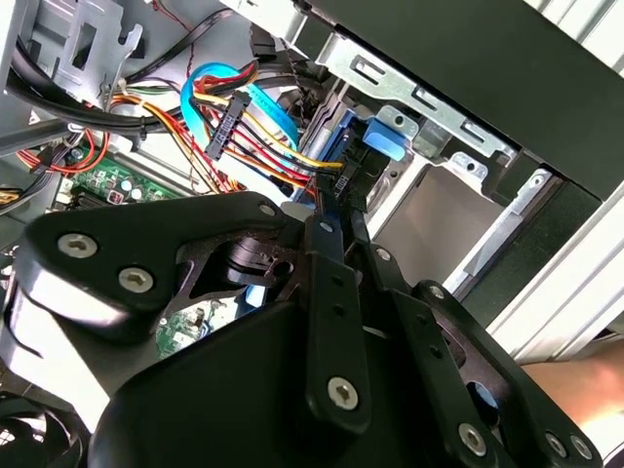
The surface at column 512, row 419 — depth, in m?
0.087 meters
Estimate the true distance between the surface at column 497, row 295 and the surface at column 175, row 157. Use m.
0.255 meters
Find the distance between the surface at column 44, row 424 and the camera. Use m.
0.332 meters
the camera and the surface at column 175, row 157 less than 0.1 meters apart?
no
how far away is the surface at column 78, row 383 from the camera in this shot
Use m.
0.065 meters
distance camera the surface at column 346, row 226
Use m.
0.143 meters
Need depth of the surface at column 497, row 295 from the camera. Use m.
0.165 meters
